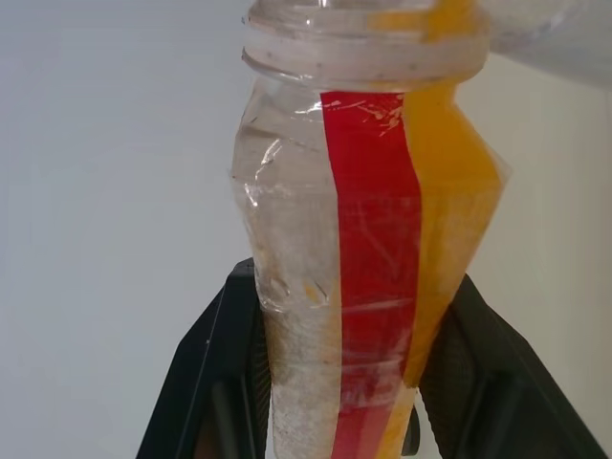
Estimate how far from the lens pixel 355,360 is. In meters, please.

0.068 meters

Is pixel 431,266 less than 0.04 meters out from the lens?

No

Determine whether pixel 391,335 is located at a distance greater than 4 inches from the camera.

No

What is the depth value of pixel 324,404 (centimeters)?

7.6 centimeters

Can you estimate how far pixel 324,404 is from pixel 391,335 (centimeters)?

2.2 centimeters

